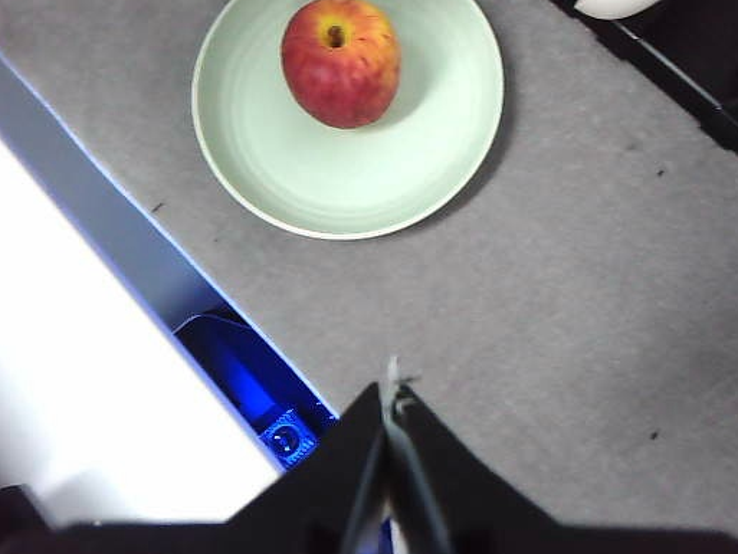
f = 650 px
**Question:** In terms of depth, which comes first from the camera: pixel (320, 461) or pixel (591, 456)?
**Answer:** Pixel (320, 461).

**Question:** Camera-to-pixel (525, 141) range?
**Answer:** 42.8 cm.

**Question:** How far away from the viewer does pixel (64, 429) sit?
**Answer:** 40.8 cm.

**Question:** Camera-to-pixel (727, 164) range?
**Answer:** 41.3 cm.

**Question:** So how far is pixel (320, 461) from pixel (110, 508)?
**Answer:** 35.6 cm.

